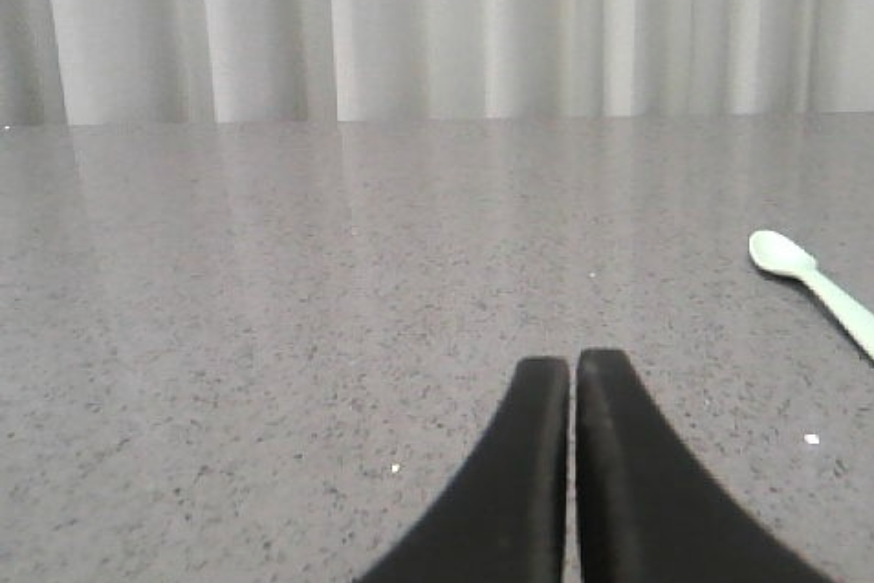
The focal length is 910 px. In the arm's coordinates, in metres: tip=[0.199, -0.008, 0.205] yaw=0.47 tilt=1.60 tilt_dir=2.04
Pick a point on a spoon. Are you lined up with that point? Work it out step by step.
Spoon: at (841, 305)
Where the gripper would land, going straight down: below the picture
Gap right in the picture ≈ 0.142 m
Gap up in the picture ≈ 0.297 m
Picture right, in the arm's axes = (cos(yaw), sin(yaw)) = (cos(0.47), sin(0.47)) = (0.892, 0.453)
Picture up, in the arm's axes = (-sin(yaw), cos(yaw)) = (-0.453, 0.892)
Move = gap right * picture right + gap up * picture up = 0.142 * (0.892, 0.453) + 0.297 * (-0.453, 0.892) = (-0.008, 0.329) m
Goal = tip + move = (0.199, -0.008) + (-0.008, 0.329) = (0.191, 0.321) m
Length of the move = sqrt((-0.008)^2 + 0.329^2) = 0.329 m
Lined up (within 0.02 m)? 0.329 >= 0.02, so no
